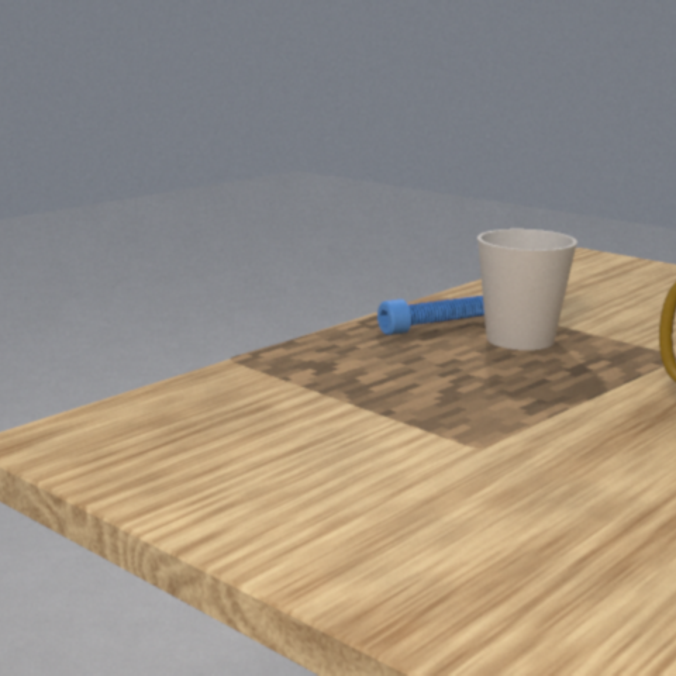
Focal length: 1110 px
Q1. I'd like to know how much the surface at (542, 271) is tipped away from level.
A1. 82°

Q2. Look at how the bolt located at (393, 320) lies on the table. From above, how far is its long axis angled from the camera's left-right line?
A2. 26°

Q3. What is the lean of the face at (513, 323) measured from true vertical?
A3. 8°

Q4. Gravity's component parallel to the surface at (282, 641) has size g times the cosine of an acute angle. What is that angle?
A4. 0°

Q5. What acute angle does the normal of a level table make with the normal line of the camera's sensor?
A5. 72°

